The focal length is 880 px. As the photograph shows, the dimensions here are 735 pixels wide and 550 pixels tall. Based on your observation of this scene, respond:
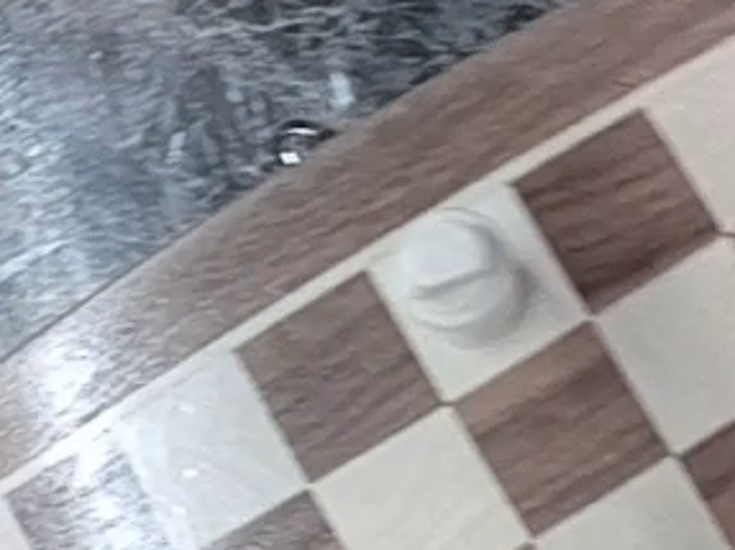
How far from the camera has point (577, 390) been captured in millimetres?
156

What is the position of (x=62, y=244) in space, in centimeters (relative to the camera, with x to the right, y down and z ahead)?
(-7.4, -0.8, 20.5)

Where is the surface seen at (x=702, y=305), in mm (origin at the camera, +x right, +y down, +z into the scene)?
(62, 6, 154)

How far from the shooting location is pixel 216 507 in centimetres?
16.5

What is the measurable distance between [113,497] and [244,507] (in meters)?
0.028

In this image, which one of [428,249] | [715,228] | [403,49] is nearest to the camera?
[428,249]

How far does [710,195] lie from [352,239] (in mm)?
69

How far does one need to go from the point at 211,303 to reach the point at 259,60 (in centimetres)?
6.4

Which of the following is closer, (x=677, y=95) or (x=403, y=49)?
(x=677, y=95)

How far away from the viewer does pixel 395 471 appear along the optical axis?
160 mm

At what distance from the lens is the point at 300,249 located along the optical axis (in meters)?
0.169

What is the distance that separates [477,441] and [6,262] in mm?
126

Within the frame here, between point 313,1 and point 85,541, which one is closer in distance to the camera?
point 85,541

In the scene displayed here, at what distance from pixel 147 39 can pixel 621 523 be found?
15.5 centimetres

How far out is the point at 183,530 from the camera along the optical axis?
166 millimetres

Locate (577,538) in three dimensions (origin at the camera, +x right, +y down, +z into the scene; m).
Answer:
(0.038, 0.048, 0.152)

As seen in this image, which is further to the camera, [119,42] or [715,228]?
[119,42]

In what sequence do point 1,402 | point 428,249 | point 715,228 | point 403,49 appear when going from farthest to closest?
point 403,49 > point 1,402 > point 715,228 > point 428,249

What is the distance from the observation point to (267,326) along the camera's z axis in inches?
6.61

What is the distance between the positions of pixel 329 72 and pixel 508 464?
0.321ft

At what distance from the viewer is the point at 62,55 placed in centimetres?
21.3

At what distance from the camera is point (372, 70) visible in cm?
19.7

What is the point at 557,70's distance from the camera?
0.165m
